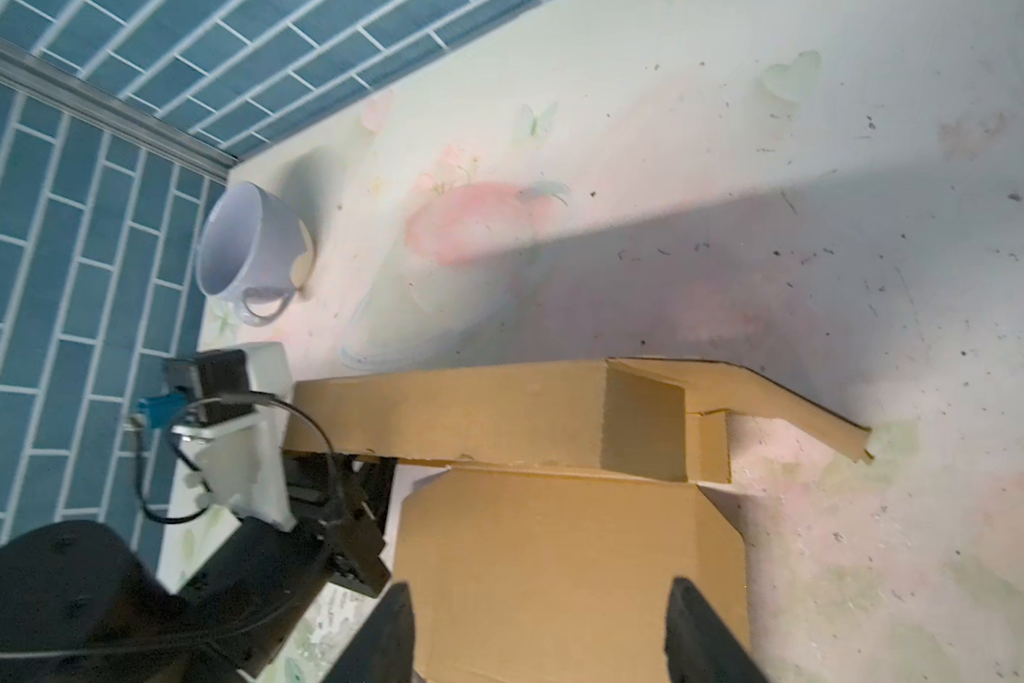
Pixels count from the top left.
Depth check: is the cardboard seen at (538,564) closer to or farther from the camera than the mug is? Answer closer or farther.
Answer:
closer
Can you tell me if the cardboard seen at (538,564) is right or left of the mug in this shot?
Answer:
right
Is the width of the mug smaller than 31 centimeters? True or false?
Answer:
true
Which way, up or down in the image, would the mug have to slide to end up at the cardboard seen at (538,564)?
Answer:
down
